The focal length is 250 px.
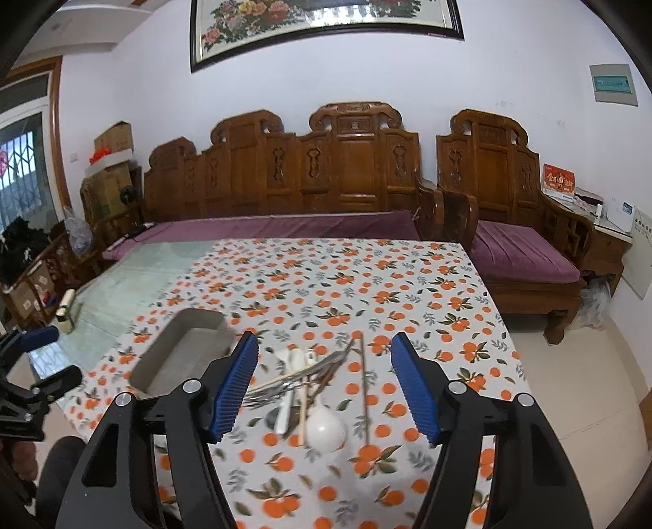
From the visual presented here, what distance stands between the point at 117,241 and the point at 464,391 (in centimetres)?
207.8

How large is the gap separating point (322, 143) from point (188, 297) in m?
1.136

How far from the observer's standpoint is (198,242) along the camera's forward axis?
2.959 ft

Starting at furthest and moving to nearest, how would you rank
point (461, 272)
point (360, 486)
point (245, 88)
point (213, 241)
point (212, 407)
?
point (245, 88)
point (213, 241)
point (461, 272)
point (360, 486)
point (212, 407)

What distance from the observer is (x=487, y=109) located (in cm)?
98.5

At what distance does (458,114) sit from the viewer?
3.422 ft

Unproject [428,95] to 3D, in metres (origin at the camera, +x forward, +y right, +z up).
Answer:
(1.053, 0.584, 1.011)

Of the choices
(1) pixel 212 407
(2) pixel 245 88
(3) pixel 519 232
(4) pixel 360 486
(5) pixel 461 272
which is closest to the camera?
(1) pixel 212 407

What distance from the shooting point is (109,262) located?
4.177 feet

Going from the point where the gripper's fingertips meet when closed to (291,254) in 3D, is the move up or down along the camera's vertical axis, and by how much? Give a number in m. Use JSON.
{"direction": "up", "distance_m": 0.096}

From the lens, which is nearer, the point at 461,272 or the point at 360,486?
the point at 360,486

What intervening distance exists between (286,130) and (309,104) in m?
0.215

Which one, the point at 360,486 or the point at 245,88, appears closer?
the point at 360,486

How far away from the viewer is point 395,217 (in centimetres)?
123.7

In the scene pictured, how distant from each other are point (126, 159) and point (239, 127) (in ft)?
3.777

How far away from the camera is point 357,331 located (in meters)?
0.450

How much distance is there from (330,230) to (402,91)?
3.011 feet

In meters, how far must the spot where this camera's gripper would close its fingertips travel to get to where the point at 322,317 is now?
0.365

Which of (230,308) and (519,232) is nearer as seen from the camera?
(230,308)

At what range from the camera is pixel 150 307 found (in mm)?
549

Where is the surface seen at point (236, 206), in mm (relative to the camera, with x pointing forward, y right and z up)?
(1521, -569, 446)

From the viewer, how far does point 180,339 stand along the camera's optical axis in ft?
1.451

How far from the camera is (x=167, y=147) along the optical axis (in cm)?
149.7

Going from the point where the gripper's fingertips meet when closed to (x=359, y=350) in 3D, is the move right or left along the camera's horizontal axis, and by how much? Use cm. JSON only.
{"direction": "right", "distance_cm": 5.8}

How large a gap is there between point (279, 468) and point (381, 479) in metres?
0.126

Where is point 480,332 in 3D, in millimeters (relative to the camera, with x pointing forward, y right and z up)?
(407, 299, -111)

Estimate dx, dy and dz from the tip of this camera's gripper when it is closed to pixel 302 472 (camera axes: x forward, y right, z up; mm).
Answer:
(108, -29, -207)
